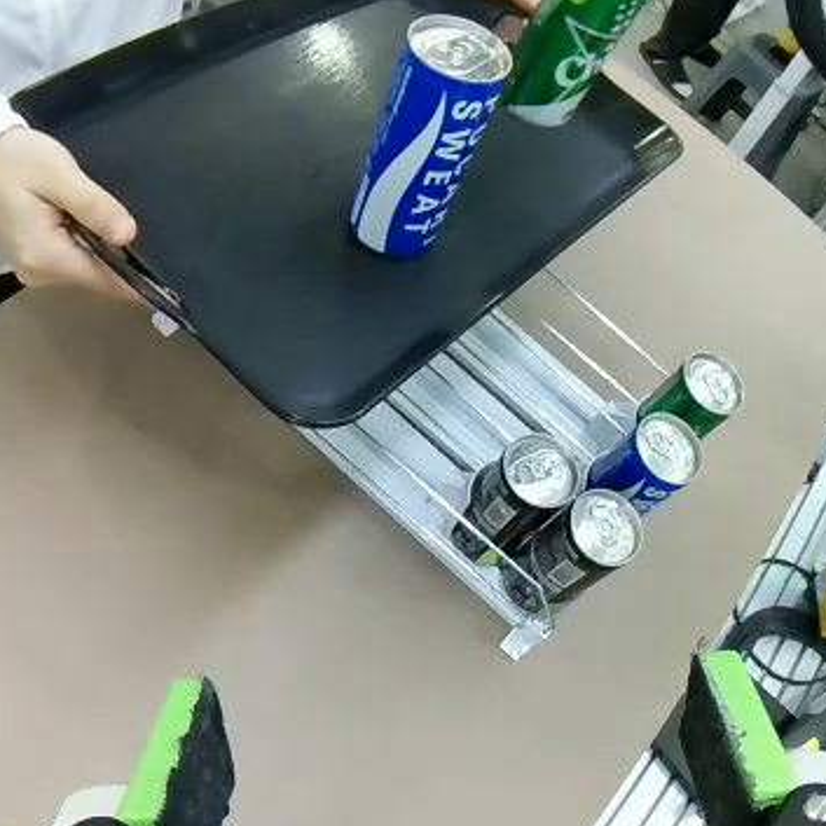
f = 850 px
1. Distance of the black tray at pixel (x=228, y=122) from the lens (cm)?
It's about 51.6 centimetres away.
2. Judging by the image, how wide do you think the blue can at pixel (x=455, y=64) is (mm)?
50 millimetres wide.
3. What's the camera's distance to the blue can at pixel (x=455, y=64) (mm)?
Roughly 402 millimetres.
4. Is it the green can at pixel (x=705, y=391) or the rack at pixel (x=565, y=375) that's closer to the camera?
That would be the green can.
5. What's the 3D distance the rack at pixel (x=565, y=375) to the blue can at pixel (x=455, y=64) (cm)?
35.9 centimetres
